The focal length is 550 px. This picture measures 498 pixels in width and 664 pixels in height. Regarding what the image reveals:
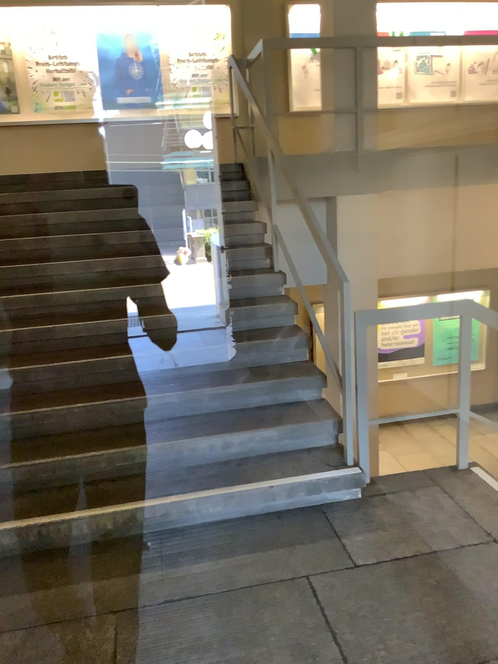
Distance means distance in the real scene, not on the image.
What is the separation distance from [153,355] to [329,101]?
2783 mm

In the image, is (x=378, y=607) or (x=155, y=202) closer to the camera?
(x=378, y=607)

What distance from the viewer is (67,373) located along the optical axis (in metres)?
1.38

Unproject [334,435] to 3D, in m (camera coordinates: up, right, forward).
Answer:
(-0.62, 0.48, 3.05)

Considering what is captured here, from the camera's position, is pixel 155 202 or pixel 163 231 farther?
pixel 155 202

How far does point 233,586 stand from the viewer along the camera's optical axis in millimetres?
2230

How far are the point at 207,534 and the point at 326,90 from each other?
3.74 meters

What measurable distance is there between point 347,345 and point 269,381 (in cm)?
62

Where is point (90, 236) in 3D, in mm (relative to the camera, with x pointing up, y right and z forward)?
(184, -325, 1139)

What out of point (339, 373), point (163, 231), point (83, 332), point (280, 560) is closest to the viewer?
point (83, 332)

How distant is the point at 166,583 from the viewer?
7.41 ft

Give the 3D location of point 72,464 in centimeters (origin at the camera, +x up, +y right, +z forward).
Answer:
(-68, -86, 269)

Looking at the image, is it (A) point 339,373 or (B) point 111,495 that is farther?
(A) point 339,373

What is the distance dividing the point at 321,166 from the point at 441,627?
12.1 ft

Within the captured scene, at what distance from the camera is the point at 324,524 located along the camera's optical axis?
2617 mm

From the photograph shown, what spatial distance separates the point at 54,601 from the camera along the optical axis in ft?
7.21

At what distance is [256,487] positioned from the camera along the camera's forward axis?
270 cm

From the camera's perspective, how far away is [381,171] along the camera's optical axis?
16.1ft

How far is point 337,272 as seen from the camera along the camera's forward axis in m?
2.70

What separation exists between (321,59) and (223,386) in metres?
3.02

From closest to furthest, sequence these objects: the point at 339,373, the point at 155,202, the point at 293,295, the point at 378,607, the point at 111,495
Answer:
the point at 378,607 → the point at 111,495 → the point at 339,373 → the point at 293,295 → the point at 155,202

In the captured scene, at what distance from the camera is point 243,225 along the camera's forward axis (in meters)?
4.40

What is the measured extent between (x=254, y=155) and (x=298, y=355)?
1.90m
